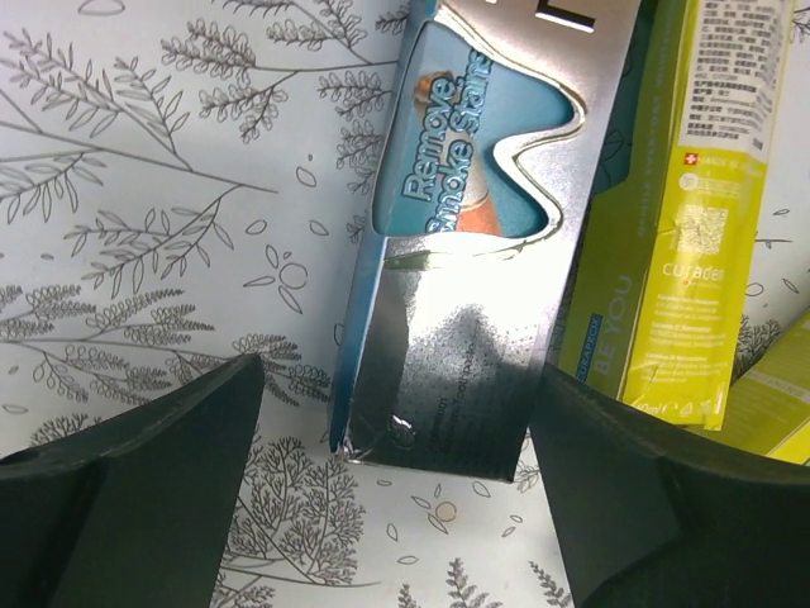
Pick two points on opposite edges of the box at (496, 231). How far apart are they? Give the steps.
Actual size ≈ 4.9 cm
Edges: (373, 205), (573, 247)
Apparent size = √((573 - 373)² + (247 - 205)²) = 204 px
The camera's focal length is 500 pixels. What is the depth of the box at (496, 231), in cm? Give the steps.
Distance = focal length × actual size / apparent size = 500 × 4.9 / 204 = 12.0 cm
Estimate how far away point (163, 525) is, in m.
0.090
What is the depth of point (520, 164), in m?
0.115
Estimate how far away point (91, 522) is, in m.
0.069
